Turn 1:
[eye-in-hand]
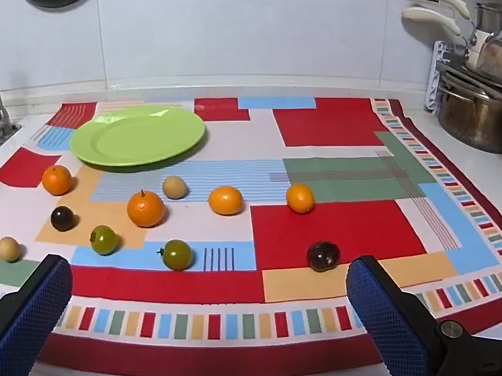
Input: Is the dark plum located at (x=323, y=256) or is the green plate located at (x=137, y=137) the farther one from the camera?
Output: green plate
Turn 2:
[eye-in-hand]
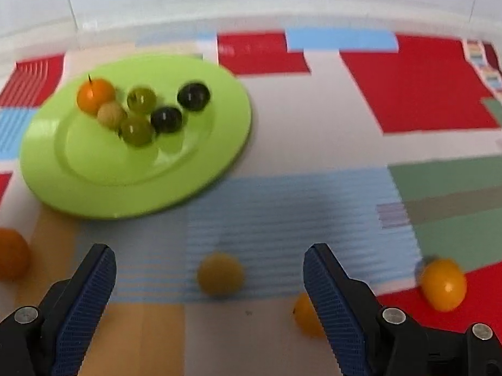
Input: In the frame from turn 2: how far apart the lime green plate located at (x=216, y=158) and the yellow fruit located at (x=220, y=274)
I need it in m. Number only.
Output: 0.097
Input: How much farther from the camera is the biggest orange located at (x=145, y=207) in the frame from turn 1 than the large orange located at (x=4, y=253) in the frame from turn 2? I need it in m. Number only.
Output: 0.145
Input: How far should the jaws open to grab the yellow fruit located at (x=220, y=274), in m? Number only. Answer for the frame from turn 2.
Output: 0.029
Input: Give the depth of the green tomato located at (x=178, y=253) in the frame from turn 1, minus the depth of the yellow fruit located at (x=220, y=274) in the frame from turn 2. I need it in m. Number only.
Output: 0.104
